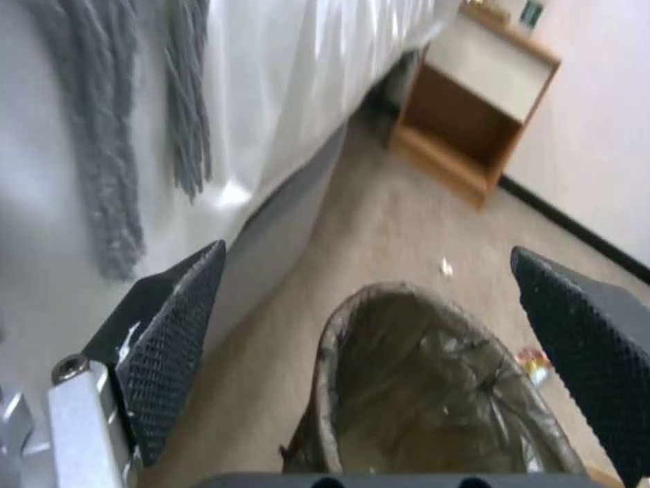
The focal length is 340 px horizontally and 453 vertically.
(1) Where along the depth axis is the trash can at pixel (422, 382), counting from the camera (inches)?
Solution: 15.2 in.
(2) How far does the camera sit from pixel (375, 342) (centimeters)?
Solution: 35.6 cm.
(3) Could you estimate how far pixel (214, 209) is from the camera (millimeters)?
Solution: 179 mm.
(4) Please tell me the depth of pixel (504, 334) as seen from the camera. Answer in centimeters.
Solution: 82.7 cm.
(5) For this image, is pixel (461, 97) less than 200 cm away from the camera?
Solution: Yes.
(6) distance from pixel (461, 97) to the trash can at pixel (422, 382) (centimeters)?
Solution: 110.6 cm.
